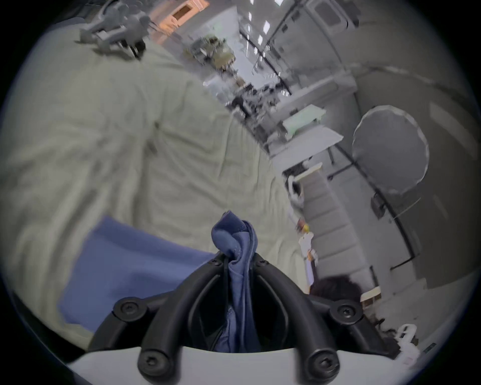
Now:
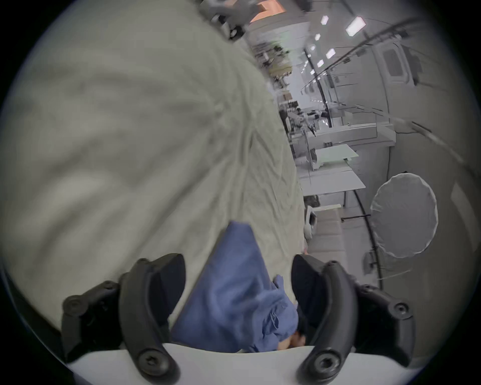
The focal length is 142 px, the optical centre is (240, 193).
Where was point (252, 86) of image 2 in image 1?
[150, 89]
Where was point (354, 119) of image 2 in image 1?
[310, 80]
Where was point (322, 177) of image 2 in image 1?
[299, 144]
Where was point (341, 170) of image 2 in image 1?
[315, 131]
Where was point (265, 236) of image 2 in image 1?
[187, 226]
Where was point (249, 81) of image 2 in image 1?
[146, 86]
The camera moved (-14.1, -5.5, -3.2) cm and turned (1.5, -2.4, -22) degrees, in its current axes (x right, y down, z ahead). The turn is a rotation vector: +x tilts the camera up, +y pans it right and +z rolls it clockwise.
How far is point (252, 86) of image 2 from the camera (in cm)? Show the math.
Match in image 1: (150, 89)
Lens distortion: too large to triangulate
Depth ≈ 31.2 cm
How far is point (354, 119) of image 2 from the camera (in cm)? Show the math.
Match in image 1: (310, 80)
Lens distortion: too large to triangulate
Depth ≈ 474.0 cm
